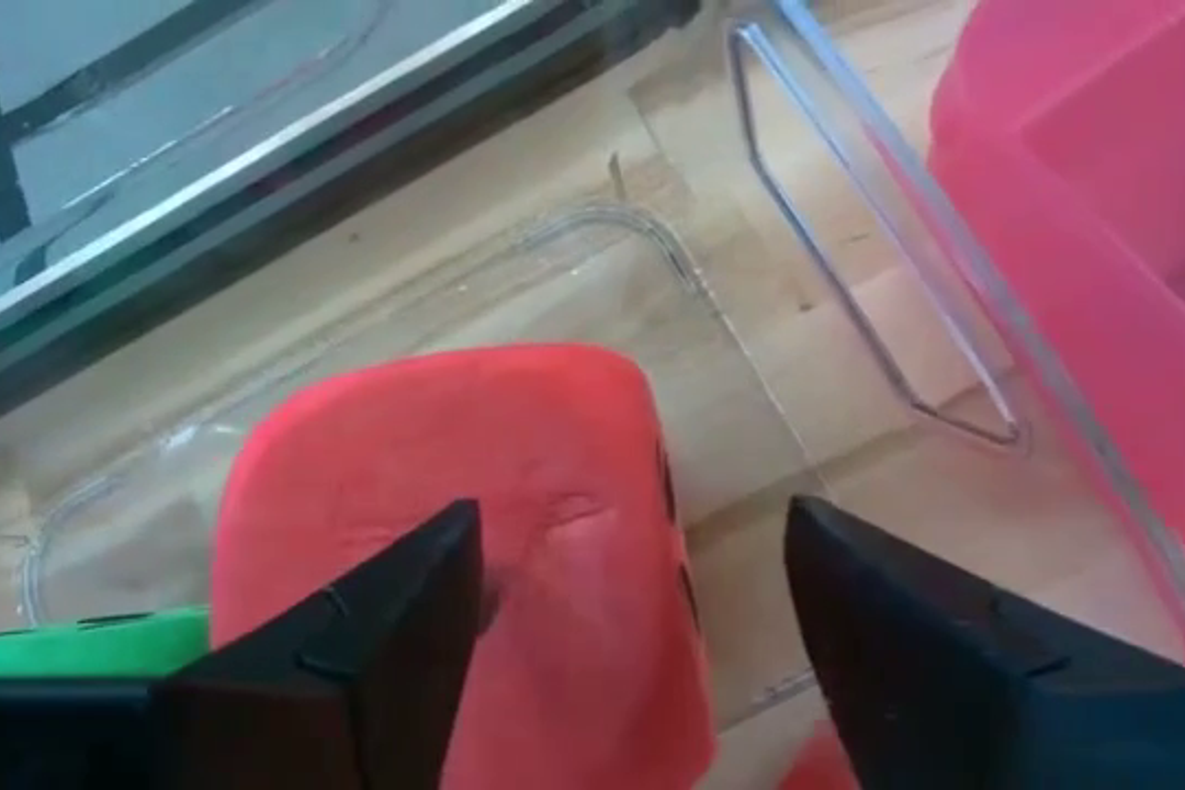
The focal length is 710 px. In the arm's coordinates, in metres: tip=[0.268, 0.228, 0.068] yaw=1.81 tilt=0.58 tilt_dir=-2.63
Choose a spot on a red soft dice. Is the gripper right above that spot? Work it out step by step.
Red soft dice: pixel (503, 527)
Going straight down, the gripper lands at: (641, 525)
Offset right in the picture ≈ -0.023 m
Offset up in the picture ≈ 0.000 m
Picture right, in the arm's axes = (cos(yaw), sin(yaw)) = (cos(1.81), sin(1.81)) = (-0.237, 0.972)
Picture up, in the arm's axes = (-sin(yaw), cos(yaw)) = (-0.972, -0.237)
Move = offset right × picture right + offset up × picture up = -0.023 × (-0.237, 0.972) + 0.000 × (-0.972, -0.237) = (0.005, -0.022) m
New position = tip + move = (0.268, 0.228) + (0.005, -0.022) = (0.273, 0.206) m
Distance to move = √(0.005² + (-0.022)²) = 0.023 m
Lined up (within 0.02 m)? 0.023 ≥ 0.02, so no
